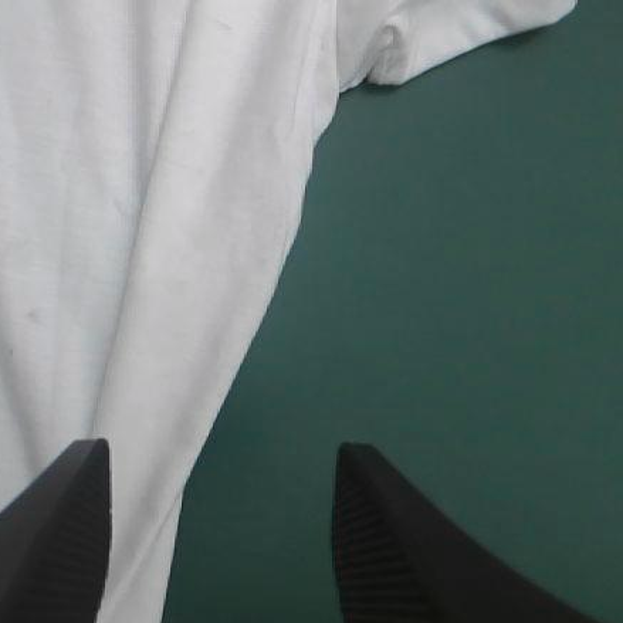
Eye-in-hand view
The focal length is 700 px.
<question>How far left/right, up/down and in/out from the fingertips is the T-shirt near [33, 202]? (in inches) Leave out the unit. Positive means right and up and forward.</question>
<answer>[-2.7, 0.8, 5.8]</answer>
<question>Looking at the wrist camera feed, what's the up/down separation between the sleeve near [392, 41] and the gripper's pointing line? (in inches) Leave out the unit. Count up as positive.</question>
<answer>2.9</answer>
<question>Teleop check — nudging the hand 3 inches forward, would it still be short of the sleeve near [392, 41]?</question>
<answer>yes</answer>
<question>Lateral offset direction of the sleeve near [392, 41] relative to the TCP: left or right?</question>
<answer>right</answer>
